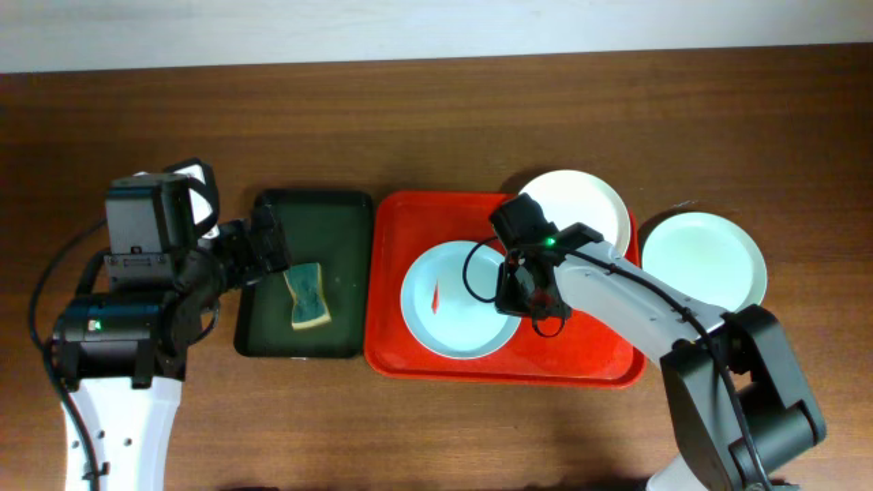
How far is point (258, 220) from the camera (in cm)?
61.5
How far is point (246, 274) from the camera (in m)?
0.60
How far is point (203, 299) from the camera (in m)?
0.52
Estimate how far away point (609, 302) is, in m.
0.56
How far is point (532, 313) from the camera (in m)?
0.82
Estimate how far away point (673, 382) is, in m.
0.46
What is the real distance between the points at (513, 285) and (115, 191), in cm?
50.8
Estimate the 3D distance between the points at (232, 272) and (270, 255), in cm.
4.1
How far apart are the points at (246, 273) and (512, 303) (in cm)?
36.0
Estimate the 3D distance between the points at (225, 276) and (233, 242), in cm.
3.7
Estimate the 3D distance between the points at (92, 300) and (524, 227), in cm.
44.9
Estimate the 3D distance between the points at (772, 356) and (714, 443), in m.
0.08
